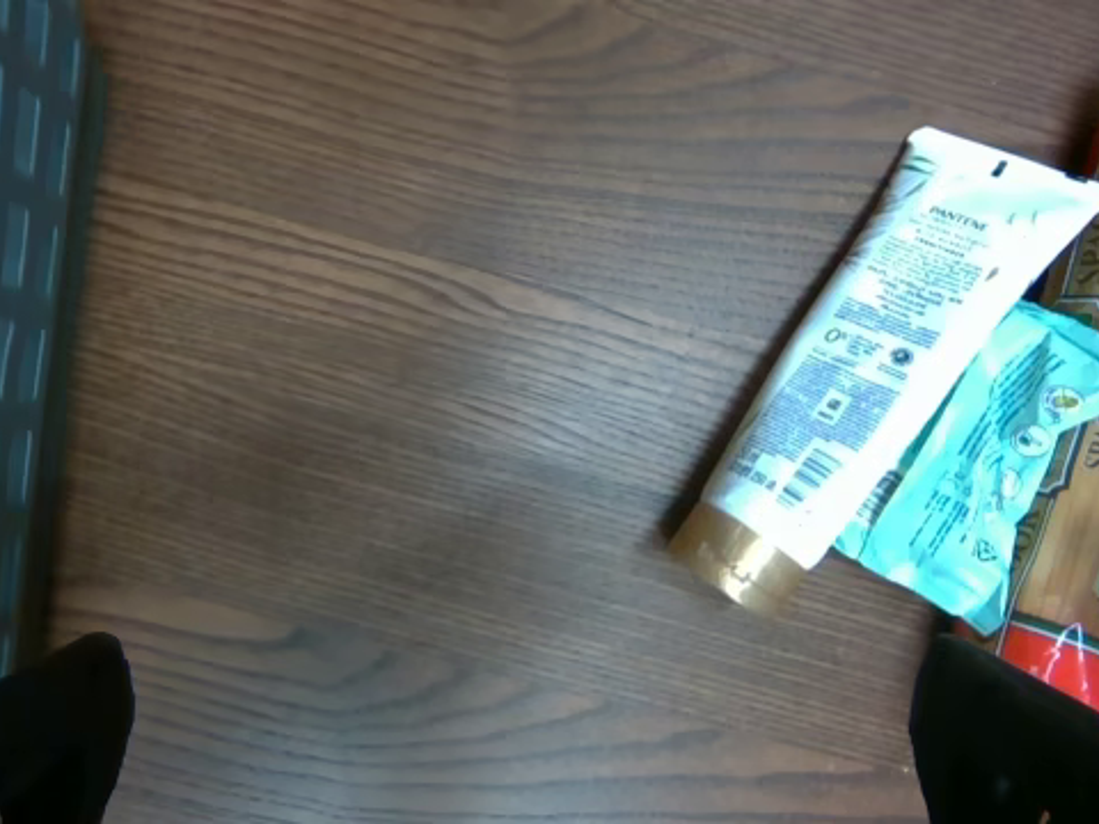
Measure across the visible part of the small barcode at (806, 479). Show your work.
Physical span ≈ 2.4 cm
Endpoints: (784, 504), (827, 456)
Span in the image = √((827 − 784)² + (504 − 456)²) = 64 px
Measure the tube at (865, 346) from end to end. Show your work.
Physical span ≈ 20.8 cm
Endpoints: (690, 565), (1017, 158)
Span in the image = √((1017 − 690)² + (565 − 158)²) = 522 px
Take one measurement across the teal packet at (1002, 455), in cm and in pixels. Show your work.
Physical span ≈ 11.7 cm
Endpoints: (913, 589), (1088, 329)
Span in the image = √((1088 − 913)² + (589 − 329)²) = 313 px
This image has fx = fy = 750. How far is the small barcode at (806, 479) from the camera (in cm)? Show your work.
Distance = focal length × physical span ÷ span in the image = 750 × 2.4 ÷ 64 = 28.1 cm
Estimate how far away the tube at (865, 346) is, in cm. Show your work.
Distance = focal length × physical span ÷ span in the image = 750 × 20.8 ÷ 522 = 29.9 cm
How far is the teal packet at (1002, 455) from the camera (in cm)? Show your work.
Distance = focal length × physical span ÷ span in the image = 750 × 11.7 ÷ 313 = 28.0 cm
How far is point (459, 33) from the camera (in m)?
0.31
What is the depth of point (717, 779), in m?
0.32
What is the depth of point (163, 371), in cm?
30.7
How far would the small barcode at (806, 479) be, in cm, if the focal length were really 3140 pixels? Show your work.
Distance = focal length × physical span ÷ span in the image = 3140 × 2.4 ÷ 64 = 117.8 cm
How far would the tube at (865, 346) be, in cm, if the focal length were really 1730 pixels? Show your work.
Distance = focal length × physical span ÷ span in the image = 1730 × 20.8 ÷ 522 = 68.9 cm
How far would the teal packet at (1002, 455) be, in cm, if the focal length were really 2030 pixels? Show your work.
Distance = focal length × physical span ÷ span in the image = 2030 × 11.7 ÷ 313 = 75.9 cm
